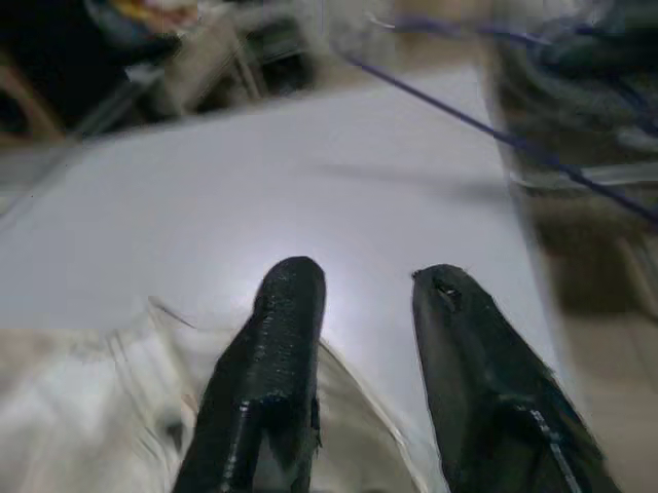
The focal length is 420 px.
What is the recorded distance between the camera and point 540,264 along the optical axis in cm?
31.5

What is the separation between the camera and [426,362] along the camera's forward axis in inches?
3.38

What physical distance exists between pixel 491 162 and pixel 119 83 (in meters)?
0.862

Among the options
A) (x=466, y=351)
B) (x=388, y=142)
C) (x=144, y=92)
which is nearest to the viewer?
(x=466, y=351)

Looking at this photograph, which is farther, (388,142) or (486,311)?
(388,142)

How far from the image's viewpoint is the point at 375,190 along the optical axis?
0.418 metres

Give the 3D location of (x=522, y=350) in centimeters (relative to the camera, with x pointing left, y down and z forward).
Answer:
(-3.0, 1.6, 6.5)

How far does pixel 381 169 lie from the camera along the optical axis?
0.437 meters

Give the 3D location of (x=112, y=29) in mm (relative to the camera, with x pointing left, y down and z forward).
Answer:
(493, -490, 916)

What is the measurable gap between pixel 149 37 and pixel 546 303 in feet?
3.395

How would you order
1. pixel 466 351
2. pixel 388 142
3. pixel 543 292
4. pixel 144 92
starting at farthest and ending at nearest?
pixel 144 92, pixel 388 142, pixel 543 292, pixel 466 351

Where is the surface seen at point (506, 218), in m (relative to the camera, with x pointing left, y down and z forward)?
(-0.149, -0.025, 0.353)

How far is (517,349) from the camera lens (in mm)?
65

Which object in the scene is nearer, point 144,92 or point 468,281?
point 468,281

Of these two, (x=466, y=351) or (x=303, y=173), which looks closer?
(x=466, y=351)

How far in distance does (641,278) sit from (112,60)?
4.267 feet

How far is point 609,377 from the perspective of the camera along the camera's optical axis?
849 millimetres

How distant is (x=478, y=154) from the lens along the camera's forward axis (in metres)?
0.416

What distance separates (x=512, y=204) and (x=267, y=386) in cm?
35.0

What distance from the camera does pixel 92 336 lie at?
357 mm

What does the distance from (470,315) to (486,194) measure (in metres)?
0.331

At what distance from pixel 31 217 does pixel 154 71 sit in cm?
58.8

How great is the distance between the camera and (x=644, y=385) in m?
0.829
